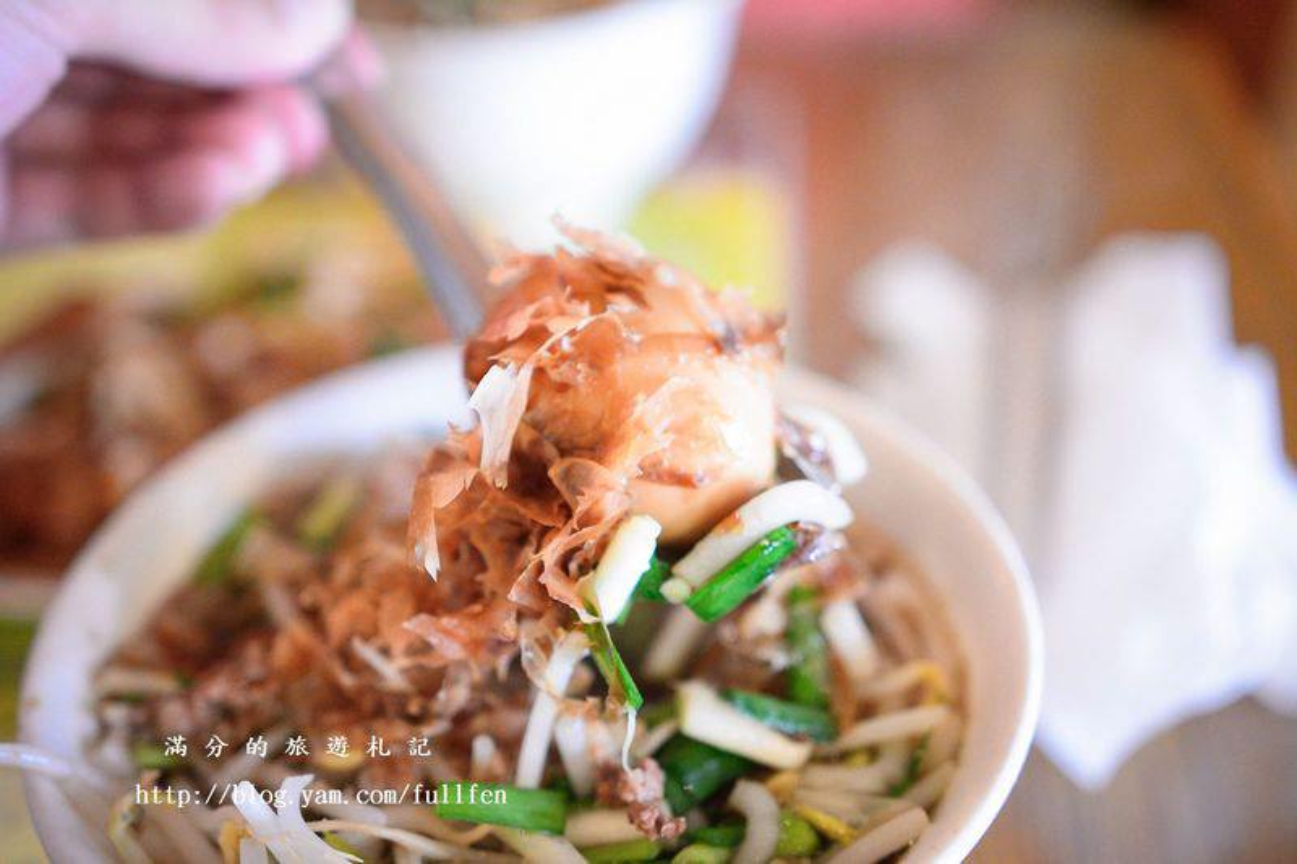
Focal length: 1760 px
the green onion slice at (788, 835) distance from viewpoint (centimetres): 23.6
